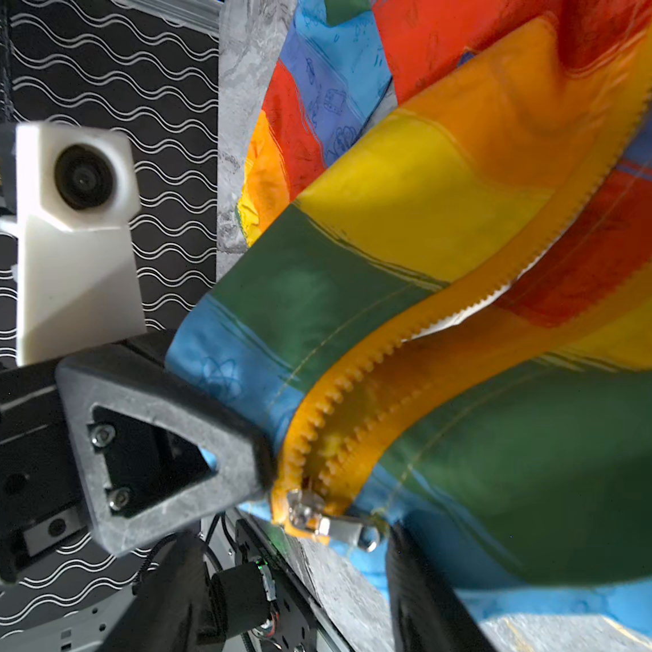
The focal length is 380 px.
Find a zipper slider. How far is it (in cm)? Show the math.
Position in the image: (353, 530)
Edge pixels: (287, 502), (378, 544)
Span in the image = √((378 - 287)² + (544 - 502)²) = 100 px
Actual span ≈ 2.3 cm
Depth = focal length × actual span / span in the image = 380 × 2.3 / 100 = 8.7 cm
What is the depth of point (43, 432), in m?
0.127
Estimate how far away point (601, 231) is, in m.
0.127
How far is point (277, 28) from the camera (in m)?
0.433
